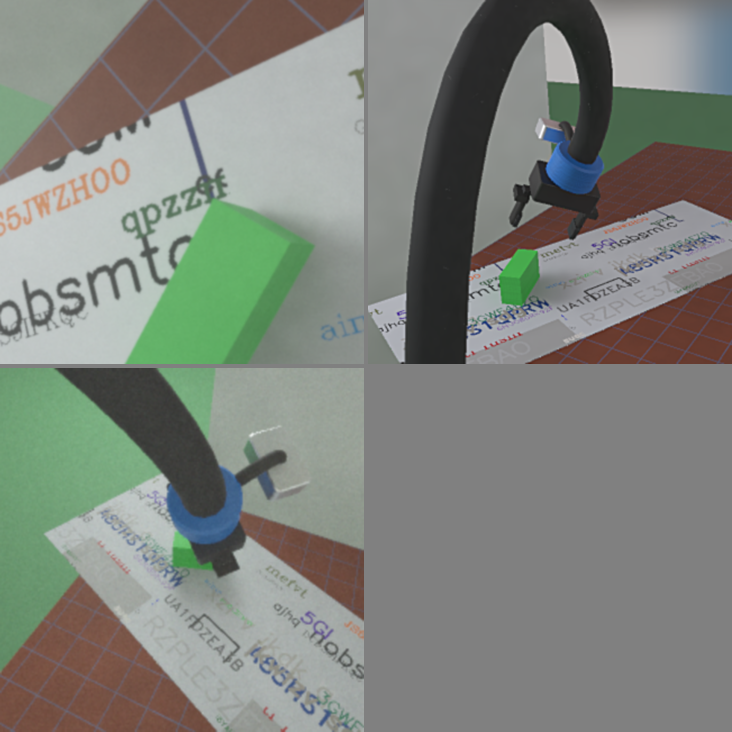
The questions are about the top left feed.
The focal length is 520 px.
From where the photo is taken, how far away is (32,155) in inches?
11.60

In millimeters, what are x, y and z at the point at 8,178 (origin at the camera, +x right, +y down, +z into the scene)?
(-99, -2, 300)

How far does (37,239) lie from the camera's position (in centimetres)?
28.5

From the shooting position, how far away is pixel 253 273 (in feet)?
0.598

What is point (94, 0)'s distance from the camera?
75.4 centimetres

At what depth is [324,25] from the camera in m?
0.234

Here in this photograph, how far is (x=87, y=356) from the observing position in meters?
0.262

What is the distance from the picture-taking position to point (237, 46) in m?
0.251

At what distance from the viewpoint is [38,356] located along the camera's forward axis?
0.902ft

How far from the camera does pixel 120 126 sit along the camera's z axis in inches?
10.74
